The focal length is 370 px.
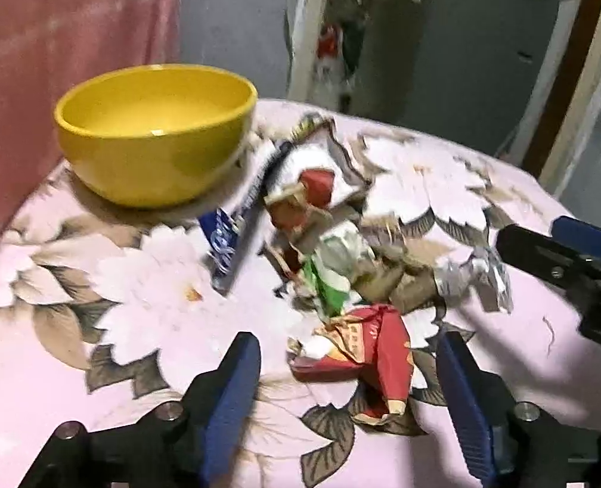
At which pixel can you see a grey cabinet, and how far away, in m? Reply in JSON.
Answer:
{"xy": [457, 42], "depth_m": 0.886}

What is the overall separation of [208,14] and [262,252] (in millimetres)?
528

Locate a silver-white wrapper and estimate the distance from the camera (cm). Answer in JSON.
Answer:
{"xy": [468, 280], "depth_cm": 18.5}

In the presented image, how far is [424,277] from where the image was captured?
0.198m

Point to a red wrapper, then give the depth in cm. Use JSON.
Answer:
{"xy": [373, 357], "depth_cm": 13.2}

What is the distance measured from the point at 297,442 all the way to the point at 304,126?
0.593 feet

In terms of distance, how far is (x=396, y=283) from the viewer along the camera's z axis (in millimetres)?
203

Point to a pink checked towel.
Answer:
(15, 53)

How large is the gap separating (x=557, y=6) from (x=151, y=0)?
1.221 metres

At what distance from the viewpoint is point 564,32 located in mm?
811

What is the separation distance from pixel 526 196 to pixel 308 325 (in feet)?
0.727

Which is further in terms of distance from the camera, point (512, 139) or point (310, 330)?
point (512, 139)

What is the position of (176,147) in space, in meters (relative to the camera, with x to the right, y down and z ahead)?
(-0.065, -0.049, 0.178)

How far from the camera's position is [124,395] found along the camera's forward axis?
122mm

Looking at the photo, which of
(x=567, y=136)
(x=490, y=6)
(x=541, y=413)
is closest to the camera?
(x=541, y=413)

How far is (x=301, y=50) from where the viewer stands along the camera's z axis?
0.592 meters

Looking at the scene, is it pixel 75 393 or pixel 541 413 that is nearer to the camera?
pixel 541 413

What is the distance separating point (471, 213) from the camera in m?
0.239

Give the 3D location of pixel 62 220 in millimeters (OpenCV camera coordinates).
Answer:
(-145, -14, 188)

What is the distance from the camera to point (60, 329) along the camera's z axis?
135 millimetres

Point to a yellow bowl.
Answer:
(155, 131)

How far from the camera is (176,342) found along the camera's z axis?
0.148m
